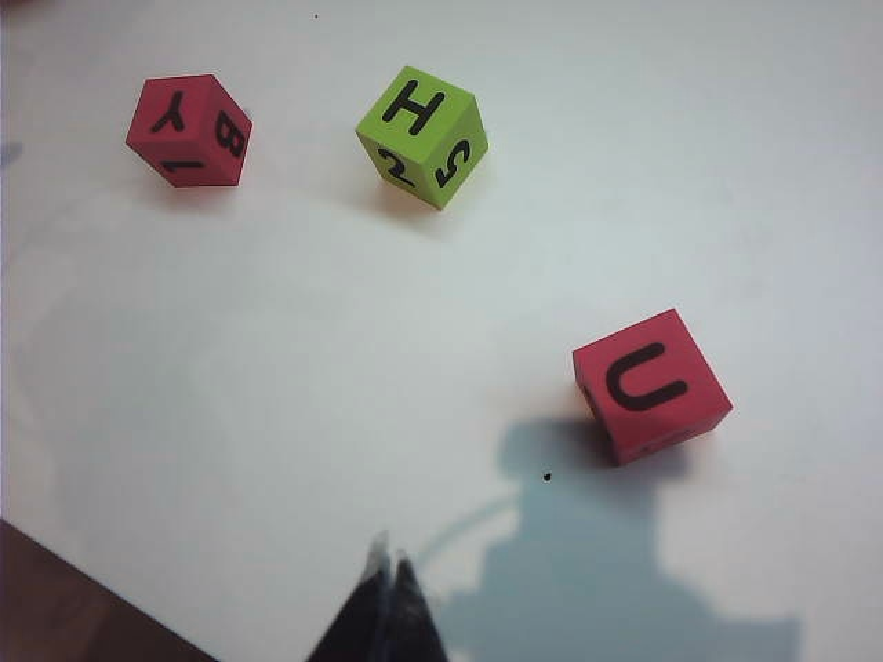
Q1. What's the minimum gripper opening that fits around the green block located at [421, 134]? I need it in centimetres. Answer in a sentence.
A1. In reality, the green block located at [421, 134] is 6.7 cm wide.

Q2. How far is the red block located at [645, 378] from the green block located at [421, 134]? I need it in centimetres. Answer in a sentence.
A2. The estimated distance from the green block located at [421, 134] to the red block located at [645, 378] is 17.8 cm.

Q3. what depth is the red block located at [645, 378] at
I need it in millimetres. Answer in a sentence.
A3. The camera is separated from the red block located at [645, 378] by 274 mm.

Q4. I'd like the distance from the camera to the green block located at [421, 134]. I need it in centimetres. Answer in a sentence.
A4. From the lens, the green block located at [421, 134] is about 34.5 cm away.

